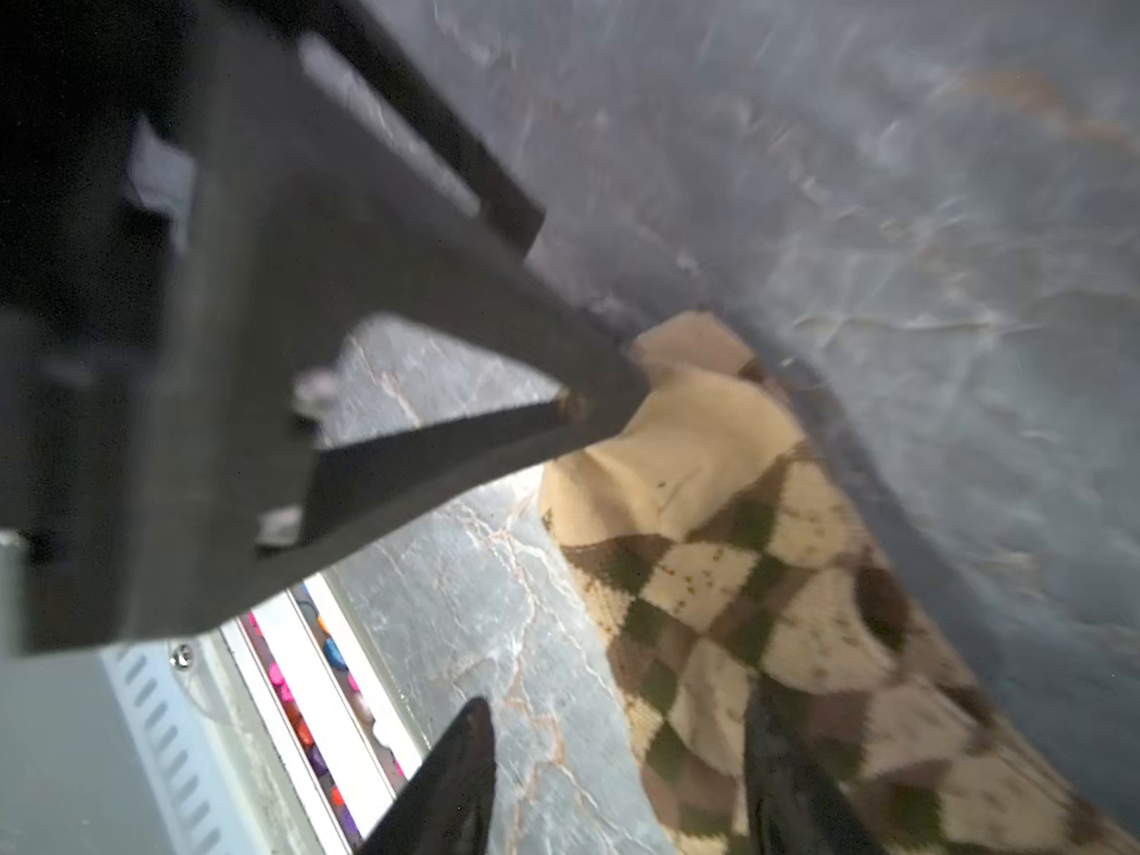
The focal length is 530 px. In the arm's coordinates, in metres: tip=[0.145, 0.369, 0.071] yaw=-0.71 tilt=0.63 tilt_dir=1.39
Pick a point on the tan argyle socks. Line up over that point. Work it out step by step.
Tan argyle socks: at (755, 594)
Where the gripper would land: (675, 658)
Offset right in the image ~ 0.020 m
Offset up in the image ~ 0.017 m
Image right, in the arm's axes = (cos(yaw), sin(yaw)) = (cos(-0.71), sin(-0.71)) = (0.758, -0.652)
Image up, in the arm's axes = (-sin(yaw), cos(yaw)) = (0.652, 0.758)
Move = offset right * image right + offset up * image up = 0.020 * (0.758, -0.652) + 0.017 * (0.652, 0.758) = (0.026, 0.000) m
Goal = tip + move = (0.145, 0.369) + (0.026, 0.000) = (0.171, 0.369) m
Length of the move = sqrt(0.026**2 + 0.000**2) = 0.026 m
Lined up before moving (within 0.02 m)? 0.026 >= 0.02, so no
